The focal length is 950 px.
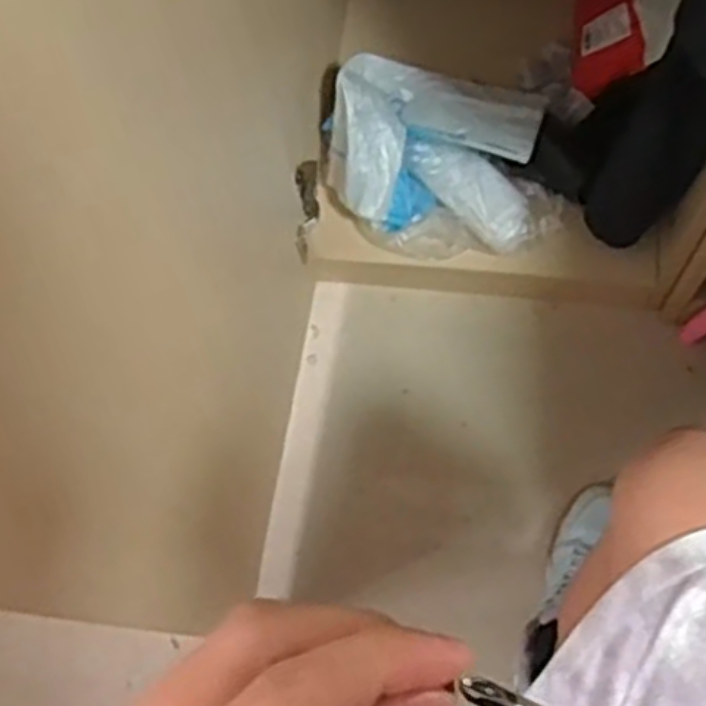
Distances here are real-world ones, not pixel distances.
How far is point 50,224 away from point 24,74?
0.072 meters

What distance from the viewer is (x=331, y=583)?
1.023m

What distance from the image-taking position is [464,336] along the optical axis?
1086mm

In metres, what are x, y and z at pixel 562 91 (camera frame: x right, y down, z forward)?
(0.254, -0.316, 1.112)

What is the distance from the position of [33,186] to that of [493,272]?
71.7cm

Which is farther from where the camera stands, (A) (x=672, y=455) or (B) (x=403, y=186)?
(B) (x=403, y=186)

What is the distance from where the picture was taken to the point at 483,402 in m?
1.071

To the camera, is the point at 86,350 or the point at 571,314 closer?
the point at 86,350

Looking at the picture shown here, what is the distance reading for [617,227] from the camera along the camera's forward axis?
0.993m

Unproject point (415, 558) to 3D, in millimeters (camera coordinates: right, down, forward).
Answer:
(69, 220, 1040)

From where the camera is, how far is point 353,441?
107.7cm

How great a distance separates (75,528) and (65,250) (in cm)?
14.8

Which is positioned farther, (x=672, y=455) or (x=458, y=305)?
(x=458, y=305)

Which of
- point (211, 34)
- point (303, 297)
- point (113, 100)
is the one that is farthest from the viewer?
point (303, 297)

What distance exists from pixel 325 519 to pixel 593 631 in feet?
1.698

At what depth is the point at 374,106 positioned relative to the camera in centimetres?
101.5

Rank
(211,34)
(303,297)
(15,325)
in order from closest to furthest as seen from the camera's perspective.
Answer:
(15,325), (211,34), (303,297)

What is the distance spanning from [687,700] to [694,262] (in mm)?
551

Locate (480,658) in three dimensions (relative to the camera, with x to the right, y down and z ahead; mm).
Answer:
(135, 319, 1015)

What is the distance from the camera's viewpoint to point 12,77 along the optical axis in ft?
1.277

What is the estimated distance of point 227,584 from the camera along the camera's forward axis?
2.784ft

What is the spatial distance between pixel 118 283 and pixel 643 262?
68.7 cm

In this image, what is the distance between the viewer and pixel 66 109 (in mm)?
442
